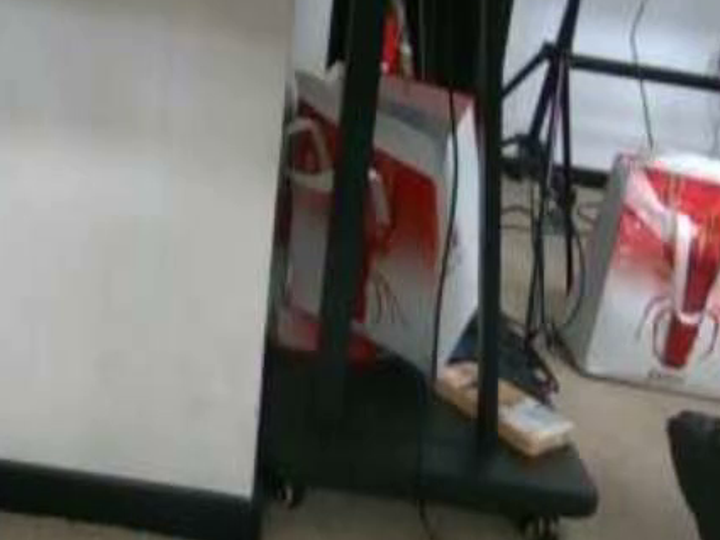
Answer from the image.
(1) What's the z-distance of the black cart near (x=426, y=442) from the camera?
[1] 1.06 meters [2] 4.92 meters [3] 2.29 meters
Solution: [1]
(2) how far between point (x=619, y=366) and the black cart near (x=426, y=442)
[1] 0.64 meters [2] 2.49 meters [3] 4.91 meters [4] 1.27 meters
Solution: [1]
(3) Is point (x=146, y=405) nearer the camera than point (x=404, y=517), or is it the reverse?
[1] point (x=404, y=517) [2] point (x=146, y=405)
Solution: [2]
